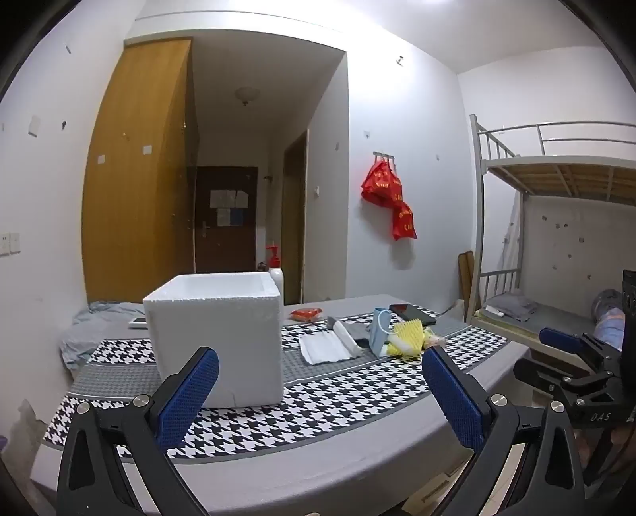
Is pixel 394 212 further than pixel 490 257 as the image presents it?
No

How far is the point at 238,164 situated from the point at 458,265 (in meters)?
3.59

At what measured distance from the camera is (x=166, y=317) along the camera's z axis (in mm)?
251

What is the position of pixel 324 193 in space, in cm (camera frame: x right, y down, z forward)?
(3.6, -69.5, 196.7)

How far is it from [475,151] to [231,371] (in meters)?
1.79

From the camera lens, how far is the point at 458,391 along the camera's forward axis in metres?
0.07

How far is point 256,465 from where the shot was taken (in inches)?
7.88

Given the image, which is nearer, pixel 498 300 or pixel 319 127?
pixel 498 300

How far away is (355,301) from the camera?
83.2 cm

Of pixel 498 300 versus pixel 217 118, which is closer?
pixel 498 300

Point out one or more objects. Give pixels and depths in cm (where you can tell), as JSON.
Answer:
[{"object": "light blue pouch", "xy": [380, 332], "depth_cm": 44.9}, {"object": "metal bunk bed", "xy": [520, 232], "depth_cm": 174.2}, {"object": "white folded cloth", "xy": [324, 347], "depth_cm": 48.6}, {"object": "white foam box", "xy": [217, 337], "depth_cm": 27.4}, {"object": "yellow foam net sleeve", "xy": [410, 337]}]

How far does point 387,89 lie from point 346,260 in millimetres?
1537

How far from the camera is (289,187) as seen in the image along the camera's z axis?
2.96 metres

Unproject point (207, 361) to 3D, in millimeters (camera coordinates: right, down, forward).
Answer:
(-49, 38, 95)

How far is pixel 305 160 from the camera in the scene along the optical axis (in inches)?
90.14

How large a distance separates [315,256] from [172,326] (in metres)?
1.97

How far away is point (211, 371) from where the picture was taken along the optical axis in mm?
98

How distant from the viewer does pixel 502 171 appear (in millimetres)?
1224
